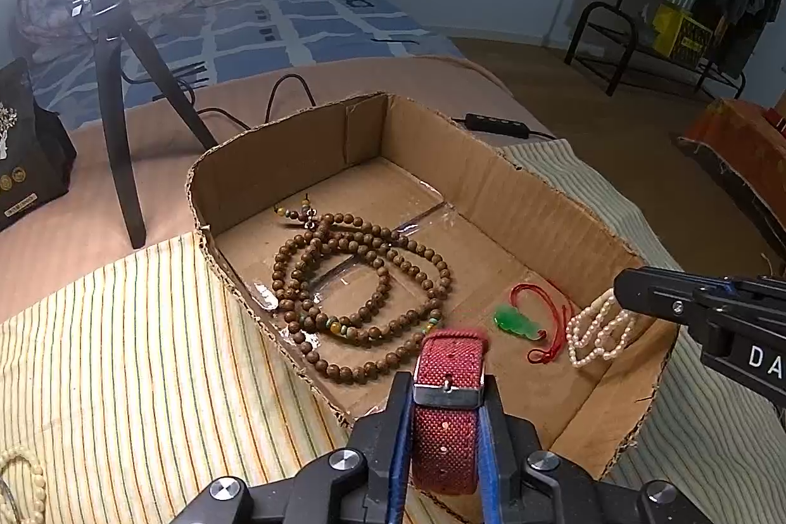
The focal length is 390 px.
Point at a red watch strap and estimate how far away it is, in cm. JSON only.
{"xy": [450, 360], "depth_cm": 10.7}
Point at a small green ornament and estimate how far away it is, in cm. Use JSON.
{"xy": [510, 319], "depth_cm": 22.9}
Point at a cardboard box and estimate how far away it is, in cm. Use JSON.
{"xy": [383, 159], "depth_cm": 30.7}
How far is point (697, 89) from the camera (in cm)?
219.3
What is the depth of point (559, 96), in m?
1.339
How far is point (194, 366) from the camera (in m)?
0.183
